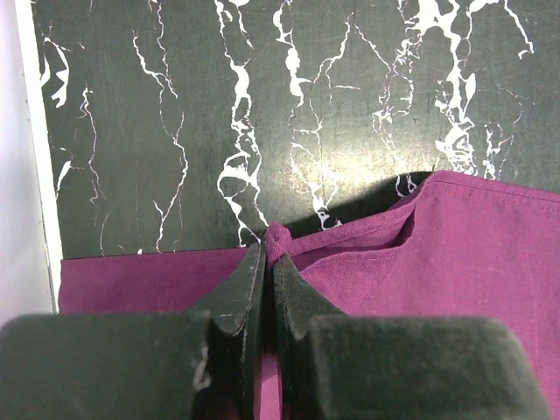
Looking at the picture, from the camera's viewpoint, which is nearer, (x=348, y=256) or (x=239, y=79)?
(x=348, y=256)

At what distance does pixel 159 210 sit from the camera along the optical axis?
21.1 centimetres

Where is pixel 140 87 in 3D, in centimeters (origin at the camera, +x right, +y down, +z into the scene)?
(-7.9, -7.5, 20.3)

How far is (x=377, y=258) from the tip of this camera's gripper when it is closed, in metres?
0.07

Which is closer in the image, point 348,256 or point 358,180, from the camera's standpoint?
point 348,256

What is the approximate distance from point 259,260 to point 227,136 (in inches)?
4.31

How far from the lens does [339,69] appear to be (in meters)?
0.21

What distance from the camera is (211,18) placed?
202mm

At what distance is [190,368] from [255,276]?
0.07 meters

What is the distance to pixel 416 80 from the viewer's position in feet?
0.70

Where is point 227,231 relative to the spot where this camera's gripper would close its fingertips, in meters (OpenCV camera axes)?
(-0.027, -0.007, 0.066)

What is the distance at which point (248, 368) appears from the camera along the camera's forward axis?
0.197 feet

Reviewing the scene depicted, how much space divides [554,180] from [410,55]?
12.9 centimetres

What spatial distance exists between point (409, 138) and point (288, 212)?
9.0 centimetres

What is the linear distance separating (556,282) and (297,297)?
0.781 ft

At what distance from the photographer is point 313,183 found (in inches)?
8.51

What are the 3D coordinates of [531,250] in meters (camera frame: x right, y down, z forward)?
(0.173, 0.026, 0.228)

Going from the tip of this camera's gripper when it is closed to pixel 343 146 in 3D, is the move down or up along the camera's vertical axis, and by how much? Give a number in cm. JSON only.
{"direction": "up", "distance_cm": 6.0}

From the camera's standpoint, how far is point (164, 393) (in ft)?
0.10

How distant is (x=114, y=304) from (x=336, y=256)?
0.14 metres

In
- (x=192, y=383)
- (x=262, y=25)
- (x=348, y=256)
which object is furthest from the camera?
(x=262, y=25)

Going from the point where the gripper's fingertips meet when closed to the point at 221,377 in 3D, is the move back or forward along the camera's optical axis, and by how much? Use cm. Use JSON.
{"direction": "back", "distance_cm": 9.9}

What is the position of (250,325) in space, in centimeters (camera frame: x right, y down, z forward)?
(-0.5, 2.3, 7.0)

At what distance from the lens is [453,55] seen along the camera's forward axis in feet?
0.70

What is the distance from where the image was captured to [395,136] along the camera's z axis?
0.712ft

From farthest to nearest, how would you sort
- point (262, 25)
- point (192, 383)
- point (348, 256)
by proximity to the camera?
point (262, 25), point (348, 256), point (192, 383)

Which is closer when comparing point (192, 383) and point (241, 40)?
point (192, 383)
